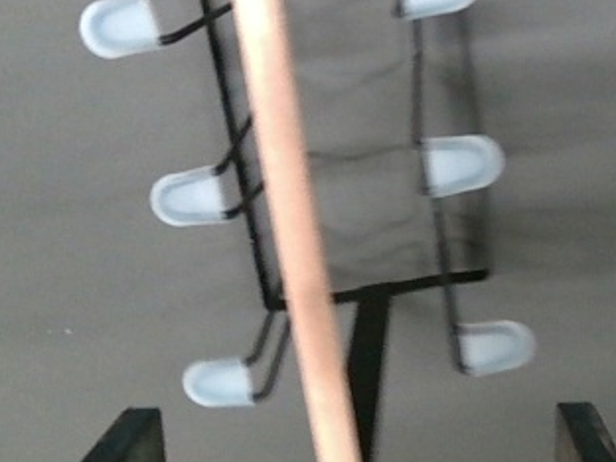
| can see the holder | yes |
